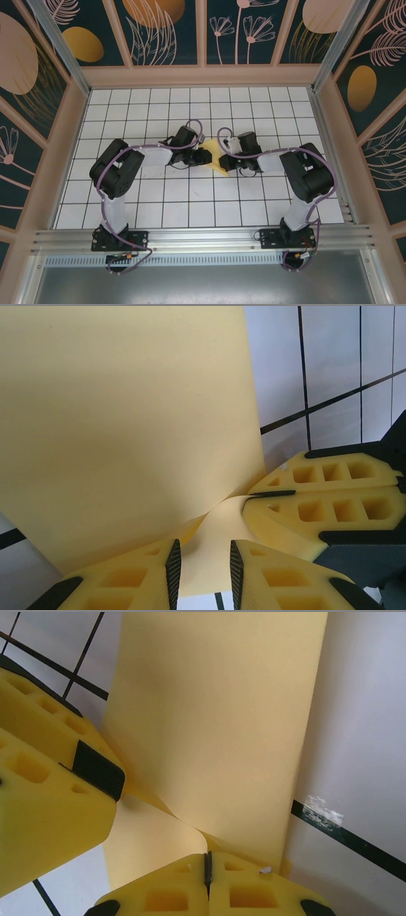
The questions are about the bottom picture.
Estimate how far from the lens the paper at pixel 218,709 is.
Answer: 0.10m
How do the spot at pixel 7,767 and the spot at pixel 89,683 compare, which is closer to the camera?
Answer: the spot at pixel 7,767
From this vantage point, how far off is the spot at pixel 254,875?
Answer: 0.07m
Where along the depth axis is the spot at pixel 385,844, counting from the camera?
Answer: 0.07m
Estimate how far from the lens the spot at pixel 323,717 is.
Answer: 0.09m
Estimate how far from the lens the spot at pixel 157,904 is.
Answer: 0.07m
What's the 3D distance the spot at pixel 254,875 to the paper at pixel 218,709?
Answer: 0.05m
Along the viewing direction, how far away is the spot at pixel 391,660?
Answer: 0.08m
